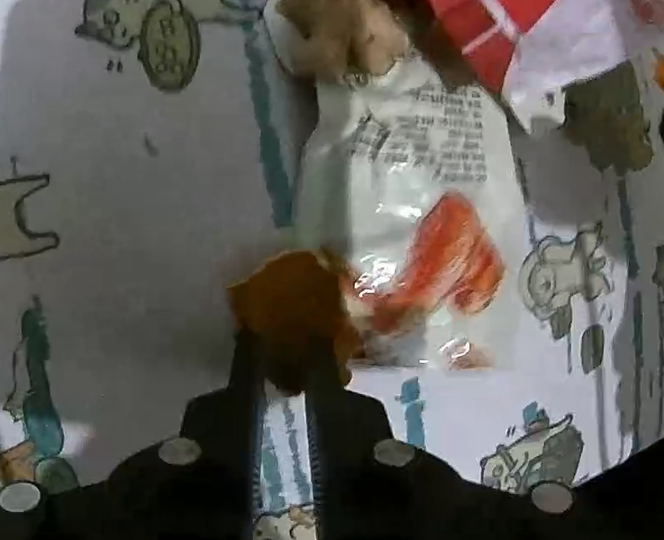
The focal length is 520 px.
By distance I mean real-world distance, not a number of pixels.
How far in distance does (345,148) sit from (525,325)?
0.086 metres

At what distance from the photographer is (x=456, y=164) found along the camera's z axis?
141 mm

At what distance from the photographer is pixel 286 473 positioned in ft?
0.465

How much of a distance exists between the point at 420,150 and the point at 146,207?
0.075 metres

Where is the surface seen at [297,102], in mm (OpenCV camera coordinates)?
(-9, -46, 138)

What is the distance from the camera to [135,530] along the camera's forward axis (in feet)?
0.213

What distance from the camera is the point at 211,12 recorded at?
12.9 centimetres

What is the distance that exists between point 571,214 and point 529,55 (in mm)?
70

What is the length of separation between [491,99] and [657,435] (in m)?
0.170

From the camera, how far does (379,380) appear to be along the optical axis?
0.487ft

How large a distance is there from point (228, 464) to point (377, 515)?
0.083ft

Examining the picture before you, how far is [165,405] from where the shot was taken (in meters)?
0.131

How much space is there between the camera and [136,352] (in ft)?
0.420

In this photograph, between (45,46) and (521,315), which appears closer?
(45,46)

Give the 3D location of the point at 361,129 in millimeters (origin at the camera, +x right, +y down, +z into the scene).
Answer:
(8, -36, 131)

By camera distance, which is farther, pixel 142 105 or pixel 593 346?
pixel 593 346

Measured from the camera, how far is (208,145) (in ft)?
0.430

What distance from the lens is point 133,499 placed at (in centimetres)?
7.1

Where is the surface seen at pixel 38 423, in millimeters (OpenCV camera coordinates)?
(-78, 44, 120)

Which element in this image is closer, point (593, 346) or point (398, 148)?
point (398, 148)

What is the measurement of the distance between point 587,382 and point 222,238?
5.56 inches
